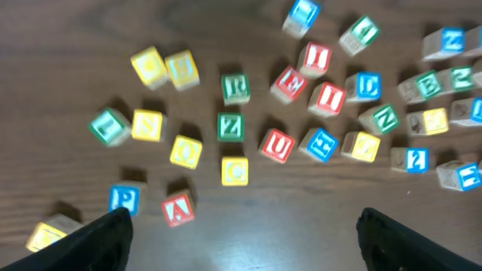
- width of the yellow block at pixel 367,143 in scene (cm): 2.9
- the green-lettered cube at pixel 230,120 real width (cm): 3.0
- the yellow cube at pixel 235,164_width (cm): 3.0
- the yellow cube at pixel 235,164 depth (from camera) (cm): 27.5
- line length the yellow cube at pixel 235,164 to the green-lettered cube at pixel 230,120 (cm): 4.9
